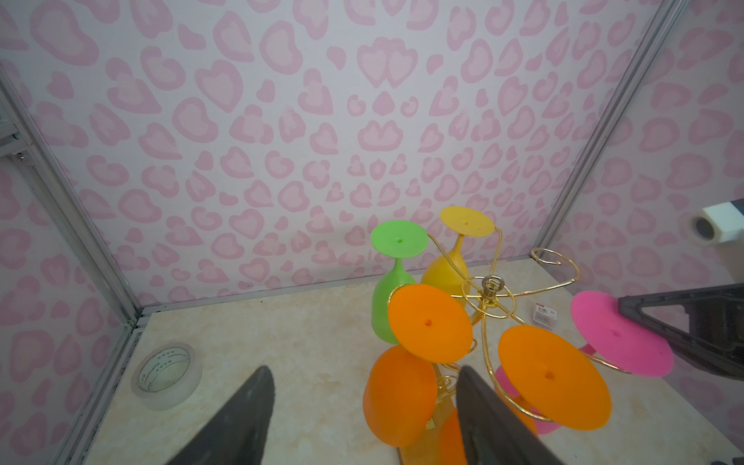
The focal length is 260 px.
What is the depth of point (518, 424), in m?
0.07
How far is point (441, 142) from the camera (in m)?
0.61
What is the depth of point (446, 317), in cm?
23.8
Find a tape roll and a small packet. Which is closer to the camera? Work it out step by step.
Tape roll: at (166, 376), depth ≈ 51.1 cm
Small packet: at (543, 314), depth ≈ 66.0 cm
Comparison: 51.1 < 66.0
Answer: tape roll
